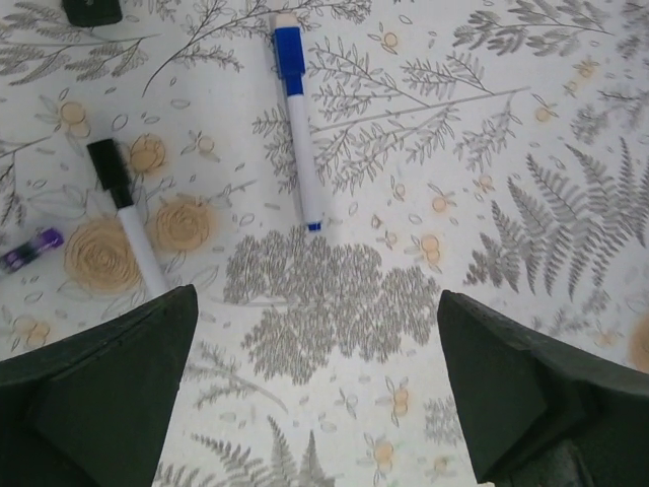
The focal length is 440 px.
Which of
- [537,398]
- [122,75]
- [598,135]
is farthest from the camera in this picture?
[598,135]

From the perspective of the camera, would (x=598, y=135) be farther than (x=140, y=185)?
Yes

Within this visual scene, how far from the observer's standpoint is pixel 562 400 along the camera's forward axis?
0.243 ft

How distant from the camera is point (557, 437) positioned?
7.6 cm

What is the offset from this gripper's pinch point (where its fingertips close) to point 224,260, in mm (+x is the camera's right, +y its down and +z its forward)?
(-51, -11, 86)

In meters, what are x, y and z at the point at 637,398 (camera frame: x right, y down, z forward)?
(0.042, 0.021, 0.058)

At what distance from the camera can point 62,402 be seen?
2.94 inches

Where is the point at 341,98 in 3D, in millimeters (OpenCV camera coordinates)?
(9, -79, 240)

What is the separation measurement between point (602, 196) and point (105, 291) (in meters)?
0.310

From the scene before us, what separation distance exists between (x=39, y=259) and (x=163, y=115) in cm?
9.4

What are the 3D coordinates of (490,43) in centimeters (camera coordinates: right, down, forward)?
(9.8, -11.8, 25.8)

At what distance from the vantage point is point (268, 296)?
0.796ft

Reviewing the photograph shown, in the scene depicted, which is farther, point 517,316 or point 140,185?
point 517,316

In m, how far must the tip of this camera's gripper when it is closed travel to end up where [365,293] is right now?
0.111

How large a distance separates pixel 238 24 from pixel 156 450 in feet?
0.655

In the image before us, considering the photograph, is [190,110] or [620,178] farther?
[620,178]

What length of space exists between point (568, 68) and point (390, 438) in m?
0.257

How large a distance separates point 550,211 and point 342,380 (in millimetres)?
171

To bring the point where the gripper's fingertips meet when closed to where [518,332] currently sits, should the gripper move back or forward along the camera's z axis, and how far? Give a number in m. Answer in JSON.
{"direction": "back", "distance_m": 0.047}

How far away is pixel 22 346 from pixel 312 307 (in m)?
0.150

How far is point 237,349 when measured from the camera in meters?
0.242

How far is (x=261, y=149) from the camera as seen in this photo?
0.765 ft

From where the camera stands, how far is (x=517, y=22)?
0.261 metres

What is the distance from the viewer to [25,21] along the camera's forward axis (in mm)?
201

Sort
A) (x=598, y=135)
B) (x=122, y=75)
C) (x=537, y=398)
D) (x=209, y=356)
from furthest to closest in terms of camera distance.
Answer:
1. (x=598, y=135)
2. (x=209, y=356)
3. (x=122, y=75)
4. (x=537, y=398)

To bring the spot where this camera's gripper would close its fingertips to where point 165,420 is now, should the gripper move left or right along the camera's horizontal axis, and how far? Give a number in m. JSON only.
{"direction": "left", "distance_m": 0.043}

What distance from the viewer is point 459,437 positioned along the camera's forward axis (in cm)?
28.3
